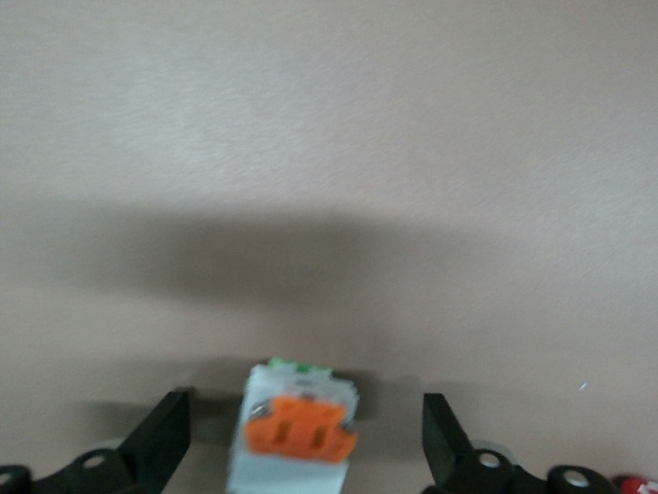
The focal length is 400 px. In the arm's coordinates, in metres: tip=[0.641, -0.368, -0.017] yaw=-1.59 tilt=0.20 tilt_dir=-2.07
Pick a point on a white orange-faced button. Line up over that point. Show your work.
White orange-faced button: pixel (296, 438)
Where the gripper would land: (307, 402)
Offset right in the picture ≈ -0.007 m
Offset up in the picture ≈ 0.005 m (as if seen from straight overhead; perspective puts the point's pixel below the landing spot)
Picture right, in the arm's axes = (cos(yaw), sin(yaw)) = (cos(-1.59), sin(-1.59)) = (-0.019, -1.000)
Picture up, in the arm's axes = (-sin(yaw), cos(yaw)) = (1.000, -0.019)
Move = offset right * picture right + offset up * picture up = -0.007 * (-0.019, -1.000) + 0.005 * (1.000, -0.019) = (0.005, 0.007) m
Goal = tip + move = (0.641, -0.368) + (0.005, 0.007) = (0.646, -0.361) m
Distance to move = sqrt(0.005^2 + 0.007^2) = 0.009 m
Lined up before moving (within 0.02 m)? 0.009 < 0.02, so yes
